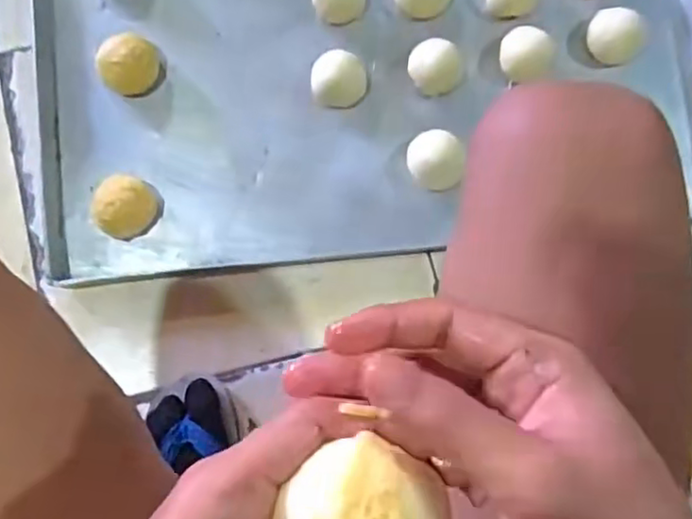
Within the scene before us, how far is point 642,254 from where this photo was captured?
1.016ft

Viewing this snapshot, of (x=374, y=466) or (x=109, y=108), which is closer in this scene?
(x=374, y=466)

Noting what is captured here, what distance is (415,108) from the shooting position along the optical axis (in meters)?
0.706

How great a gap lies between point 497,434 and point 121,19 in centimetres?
69.5

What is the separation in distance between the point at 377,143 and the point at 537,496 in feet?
1.821

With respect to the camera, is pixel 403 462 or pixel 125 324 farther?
pixel 125 324

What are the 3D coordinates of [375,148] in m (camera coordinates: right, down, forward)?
(0.032, -0.120, 0.700)

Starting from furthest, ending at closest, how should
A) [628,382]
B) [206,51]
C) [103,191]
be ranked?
[206,51]
[103,191]
[628,382]

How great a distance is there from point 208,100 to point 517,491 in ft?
2.008

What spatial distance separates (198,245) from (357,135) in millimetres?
208

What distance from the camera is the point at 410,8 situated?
0.720 metres

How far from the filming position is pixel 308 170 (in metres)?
0.696

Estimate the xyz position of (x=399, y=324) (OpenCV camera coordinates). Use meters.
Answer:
(0.018, 0.022, 0.220)

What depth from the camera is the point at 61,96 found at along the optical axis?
2.288 feet

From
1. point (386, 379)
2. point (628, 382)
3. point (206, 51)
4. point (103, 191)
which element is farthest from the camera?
point (206, 51)

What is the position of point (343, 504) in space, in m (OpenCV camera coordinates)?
(-0.001, 0.072, 0.189)

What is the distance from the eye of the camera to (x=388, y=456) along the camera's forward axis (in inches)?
7.92

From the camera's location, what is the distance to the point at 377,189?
692 millimetres

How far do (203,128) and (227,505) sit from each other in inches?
22.42

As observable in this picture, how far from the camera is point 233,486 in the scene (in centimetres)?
19.5

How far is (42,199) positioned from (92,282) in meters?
0.112

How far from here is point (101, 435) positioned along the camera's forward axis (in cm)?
32.4
